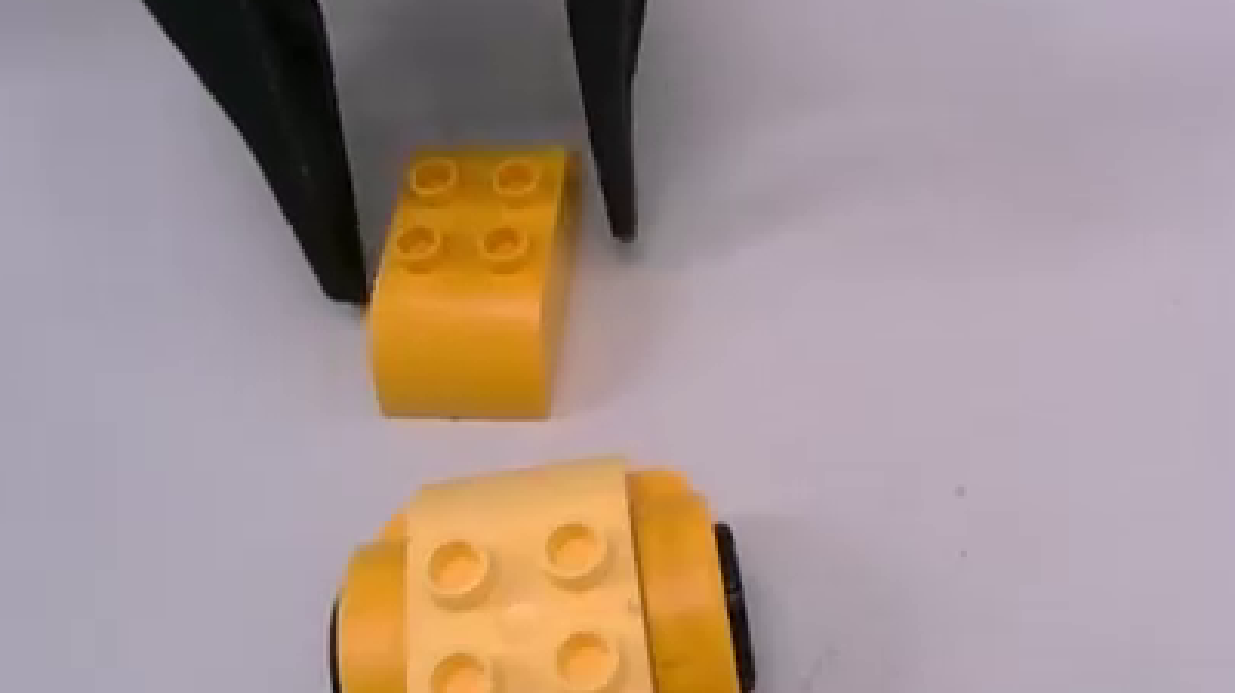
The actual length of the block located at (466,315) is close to 2.1 inches.
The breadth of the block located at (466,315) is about 1.4 inches.
